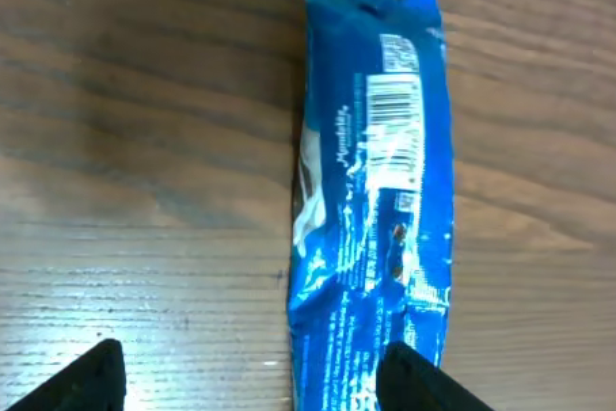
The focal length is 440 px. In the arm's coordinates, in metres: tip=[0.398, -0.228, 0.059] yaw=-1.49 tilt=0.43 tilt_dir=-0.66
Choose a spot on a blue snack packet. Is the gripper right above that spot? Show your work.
Blue snack packet: pixel (368, 223)
Where the gripper would land: (191, 275)
Offset right in the picture ~ 0.050 m
Offset up in the picture ~ 0.023 m
Picture right, in the arm's axes = (cos(yaw), sin(yaw)) = (cos(-1.49), sin(-1.49)) = (0.081, -0.997)
Picture up, in the arm's axes = (-sin(yaw), cos(yaw)) = (0.997, 0.081)
Move = offset right * picture right + offset up * picture up = 0.050 * (0.081, -0.997) + 0.023 * (0.997, 0.081) = (0.027, -0.048) m
Goal = tip + move = (0.398, -0.228) + (0.027, -0.048) = (0.425, -0.276) m
Length of the move = sqrt(0.027**2 + (-0.048)**2) = 0.055 m
Lined up (within 0.02 m)? 0.055 >= 0.02, so no
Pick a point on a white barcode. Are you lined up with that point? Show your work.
White barcode: pixel (396, 96)
Where the gripper would land: (191, 275)
Offset right in the picture ~ 0.055 m
Offset up in the picture ~ 0.061 m
Picture right, in the arm's axes = (cos(yaw), sin(yaw)) = (cos(-1.49), sin(-1.49)) = (0.081, -0.997)
Picture up, in the arm's axes = (-sin(yaw), cos(yaw)) = (0.997, 0.081)
Move = offset right * picture right + offset up * picture up = 0.055 * (0.081, -0.997) + 0.061 * (0.997, 0.081) = (0.065, -0.050) m
Goal = tip + move = (0.398, -0.228) + (0.065, -0.050) = (0.463, -0.278) m
Length of the move = sqrt(0.065**2 + (-0.050)**2) = 0.082 m
Lined up (within 0.02 m)? 0.082 >= 0.02, so no
